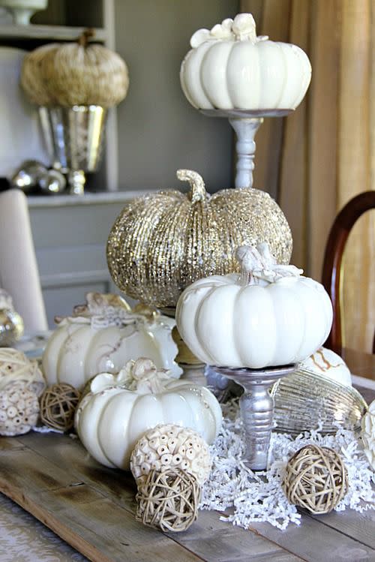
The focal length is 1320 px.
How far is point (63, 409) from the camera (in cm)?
168.8
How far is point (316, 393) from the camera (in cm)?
161.6
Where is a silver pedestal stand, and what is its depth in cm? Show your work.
Location: (256, 408)
Opposite edges: (256, 369), (257, 470)
Size in pixels = √((257 - 256)² + (470 - 369)²) = 101 px
Real size ≈ 11.5 cm
Depth = focal length × real size / size in pixels = 1320 × 11.5 / 101 = 150.3 cm
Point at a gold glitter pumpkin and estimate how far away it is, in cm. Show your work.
Location: (189, 237)
Opposite edges: (108, 262), (282, 211)
Size in pixels = √((282 - 108)² + (262 - 211)²) = 181 px
Real size ≈ 22.8 cm
Depth = focal length × real size / size in pixels = 1320 × 22.8 / 181 = 166.3 cm
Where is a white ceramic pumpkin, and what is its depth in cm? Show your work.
Location: (255, 314)
Opposite edges: (177, 321), (331, 308)
Size in pixels = √((331 - 177)² + (321 - 308)²) = 155 px
Real size ≈ 16.9 cm
Depth = focal length × real size / size in pixels = 1320 × 16.9 / 155 = 143.9 cm
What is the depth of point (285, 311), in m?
1.426
